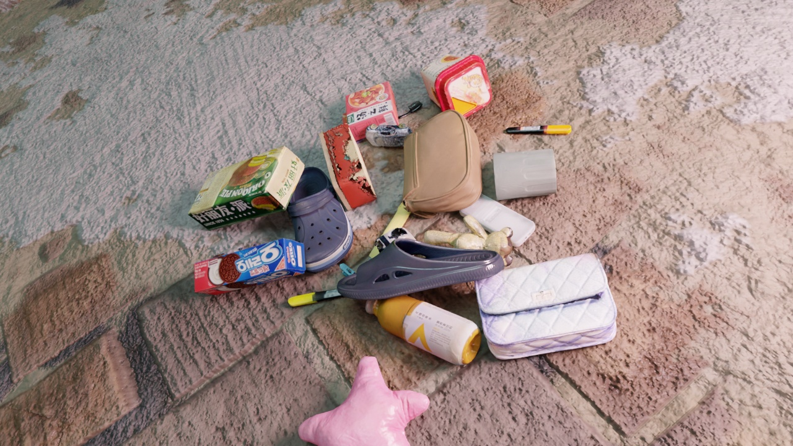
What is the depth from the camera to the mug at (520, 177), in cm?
101.2
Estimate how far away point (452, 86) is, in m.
1.120
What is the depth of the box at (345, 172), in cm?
111.2
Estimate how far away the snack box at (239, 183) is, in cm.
110.4
